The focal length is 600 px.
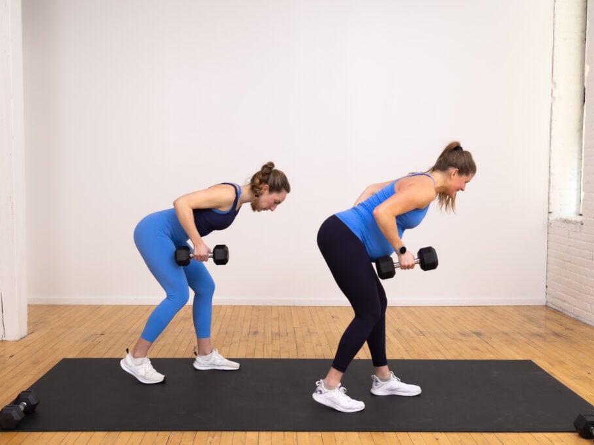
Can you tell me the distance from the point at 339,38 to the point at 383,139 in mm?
903

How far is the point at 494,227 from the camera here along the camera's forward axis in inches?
199

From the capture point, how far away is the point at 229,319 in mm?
4529

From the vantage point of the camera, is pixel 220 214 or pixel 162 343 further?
pixel 162 343

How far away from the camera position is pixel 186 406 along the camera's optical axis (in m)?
2.68

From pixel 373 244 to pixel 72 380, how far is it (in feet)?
5.46

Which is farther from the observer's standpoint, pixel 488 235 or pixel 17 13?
pixel 488 235

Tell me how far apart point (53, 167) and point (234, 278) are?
175 centimetres

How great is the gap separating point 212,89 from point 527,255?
2984 mm

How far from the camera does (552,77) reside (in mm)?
4971

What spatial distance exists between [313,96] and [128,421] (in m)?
3.20

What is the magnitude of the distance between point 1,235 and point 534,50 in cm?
426

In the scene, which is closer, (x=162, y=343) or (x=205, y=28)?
(x=162, y=343)

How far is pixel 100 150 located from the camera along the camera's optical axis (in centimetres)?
498

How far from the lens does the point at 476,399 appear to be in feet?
9.17

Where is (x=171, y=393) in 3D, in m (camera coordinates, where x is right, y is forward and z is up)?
(-0.59, 2.84, -0.81)

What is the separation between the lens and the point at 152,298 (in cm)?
504

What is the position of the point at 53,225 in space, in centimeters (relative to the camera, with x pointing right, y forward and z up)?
(-202, 502, -3)

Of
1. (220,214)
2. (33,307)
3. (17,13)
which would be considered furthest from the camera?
(33,307)

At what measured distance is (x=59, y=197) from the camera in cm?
500

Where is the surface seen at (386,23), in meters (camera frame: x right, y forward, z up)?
(0.74, 4.96, 1.64)

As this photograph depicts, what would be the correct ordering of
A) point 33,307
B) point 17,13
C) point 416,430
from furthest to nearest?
point 33,307
point 17,13
point 416,430

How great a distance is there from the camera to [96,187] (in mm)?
4998
